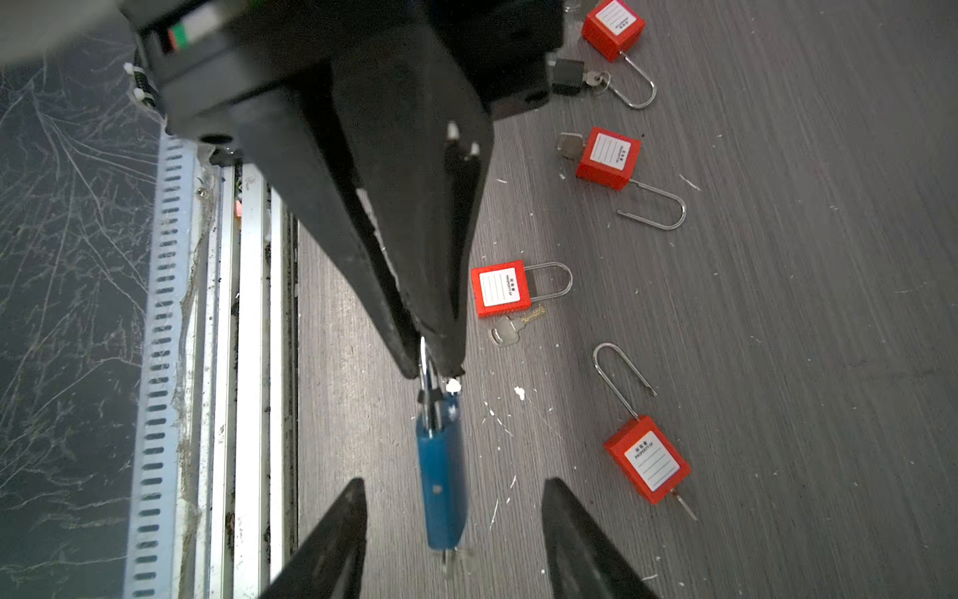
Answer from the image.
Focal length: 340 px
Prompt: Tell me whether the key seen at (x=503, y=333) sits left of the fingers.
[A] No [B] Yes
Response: A

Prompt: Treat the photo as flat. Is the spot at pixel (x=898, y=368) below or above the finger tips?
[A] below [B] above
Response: B

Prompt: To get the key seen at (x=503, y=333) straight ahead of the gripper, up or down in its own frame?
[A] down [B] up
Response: A

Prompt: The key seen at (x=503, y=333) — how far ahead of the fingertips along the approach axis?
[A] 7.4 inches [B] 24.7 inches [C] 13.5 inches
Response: A

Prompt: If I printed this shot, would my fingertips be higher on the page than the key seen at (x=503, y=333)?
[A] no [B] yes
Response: A

